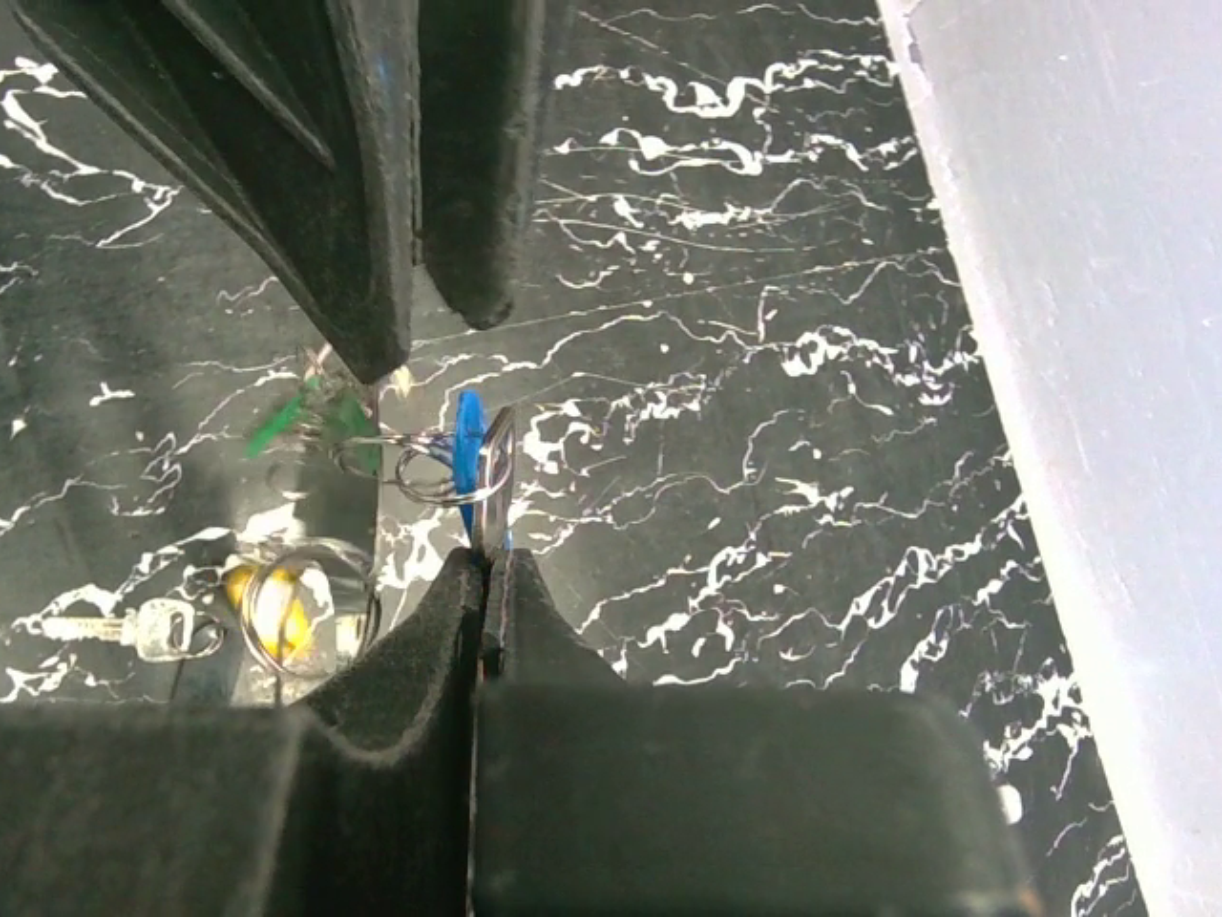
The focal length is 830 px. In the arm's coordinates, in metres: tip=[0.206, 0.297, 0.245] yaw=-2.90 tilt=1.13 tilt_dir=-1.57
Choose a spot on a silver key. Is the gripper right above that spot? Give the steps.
Silver key: at (153, 629)
Going straight down, the gripper lands at: (268, 605)
Gap right in the image ≈ -0.044 m
Gap up in the image ≈ -0.011 m
Image right, in the arm's axes = (cos(yaw), sin(yaw)) = (cos(-2.90), sin(-2.90)) = (-0.971, -0.239)
Image up, in the arm's axes = (-sin(yaw), cos(yaw)) = (0.239, -0.971)
Move = gap right * image right + gap up * image up = -0.044 * (-0.971, -0.239) + (-0.011) * (0.239, -0.971) = (0.040, 0.021) m
Target = tip + move = (0.206, 0.297) + (0.040, 0.021) = (0.246, 0.318) m
Distance to move = sqrt(0.040^2 + 0.021^2) = 0.045 m
Lined up (within 0.02 m)? 0.045 >= 0.02, so no
